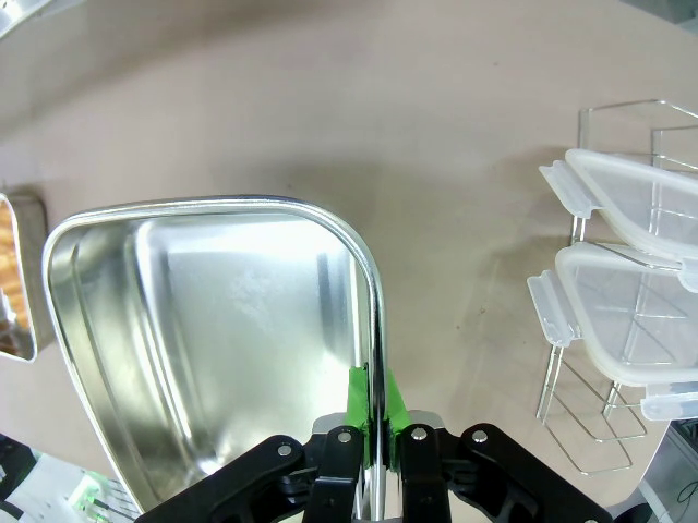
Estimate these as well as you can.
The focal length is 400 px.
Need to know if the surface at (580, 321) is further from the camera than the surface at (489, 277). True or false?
false

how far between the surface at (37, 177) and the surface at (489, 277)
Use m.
0.466

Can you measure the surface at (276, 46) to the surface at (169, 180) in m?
0.147

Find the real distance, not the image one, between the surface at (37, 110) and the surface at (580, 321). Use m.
0.523

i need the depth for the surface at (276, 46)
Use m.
0.282

